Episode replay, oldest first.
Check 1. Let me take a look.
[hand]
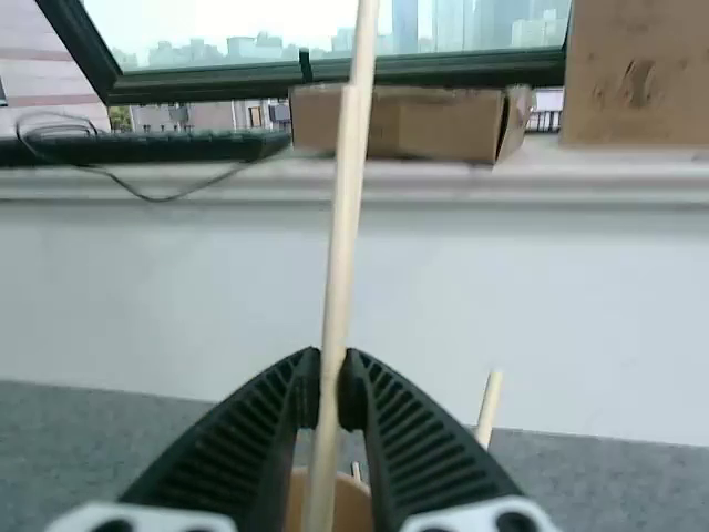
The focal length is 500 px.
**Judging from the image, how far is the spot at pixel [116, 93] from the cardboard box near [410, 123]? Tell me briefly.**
Somewhere around 65.9 cm.

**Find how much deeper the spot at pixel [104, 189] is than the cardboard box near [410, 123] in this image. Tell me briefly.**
The gap is 9.1 cm.

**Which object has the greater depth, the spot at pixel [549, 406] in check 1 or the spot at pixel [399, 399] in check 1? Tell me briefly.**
The spot at pixel [549, 406] in check 1 is further.

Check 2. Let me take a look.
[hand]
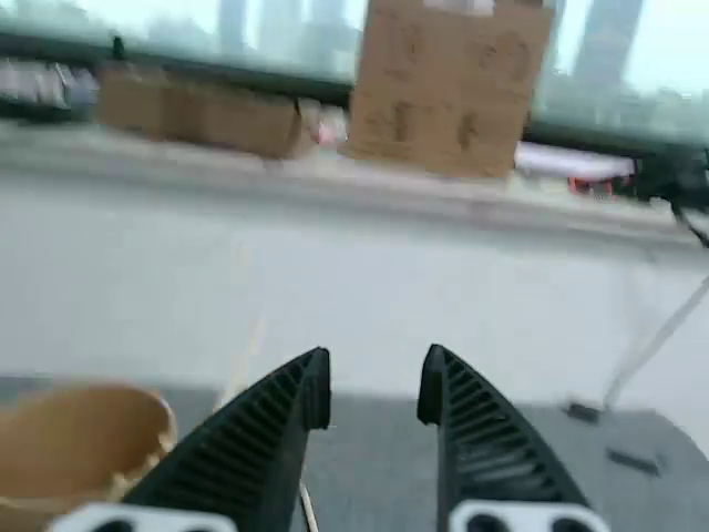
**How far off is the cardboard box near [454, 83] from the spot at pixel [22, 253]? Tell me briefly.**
It's about 44.3 cm.

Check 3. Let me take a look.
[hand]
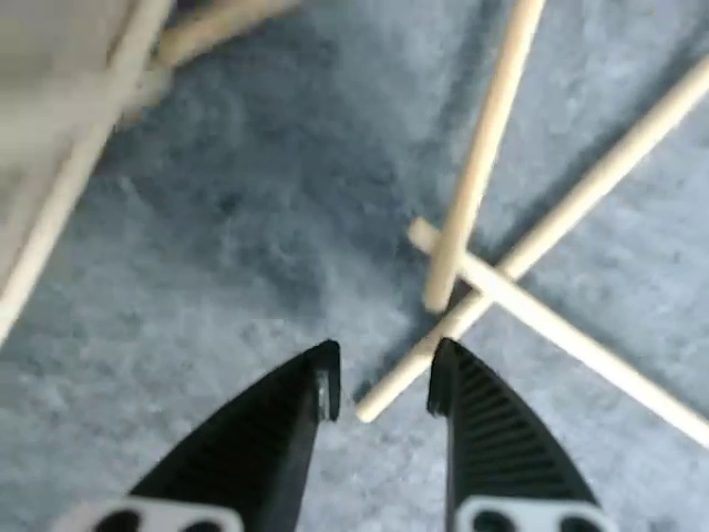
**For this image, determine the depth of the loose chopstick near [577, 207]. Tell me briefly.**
Roughly 14.1 cm from the viewpoint.

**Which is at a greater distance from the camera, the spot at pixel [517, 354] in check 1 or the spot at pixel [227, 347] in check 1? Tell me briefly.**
The spot at pixel [227, 347] in check 1 is the more distant one.

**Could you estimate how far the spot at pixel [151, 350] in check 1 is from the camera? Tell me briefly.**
Its depth is about 55.7 cm.

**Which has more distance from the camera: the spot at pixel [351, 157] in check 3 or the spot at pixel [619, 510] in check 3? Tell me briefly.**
The spot at pixel [619, 510] in check 3 lies farther out.

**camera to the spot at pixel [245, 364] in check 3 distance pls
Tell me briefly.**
Its depth is about 15.0 cm.

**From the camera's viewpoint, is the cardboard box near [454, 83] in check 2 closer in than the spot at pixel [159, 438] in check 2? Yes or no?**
No.

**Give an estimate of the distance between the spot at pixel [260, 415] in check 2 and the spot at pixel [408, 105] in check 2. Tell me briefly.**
About 43.6 cm.

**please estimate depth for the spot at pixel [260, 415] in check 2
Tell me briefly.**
Depth: 9.9 cm.

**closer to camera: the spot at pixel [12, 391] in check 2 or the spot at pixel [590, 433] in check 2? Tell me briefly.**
The spot at pixel [12, 391] in check 2, it seems.

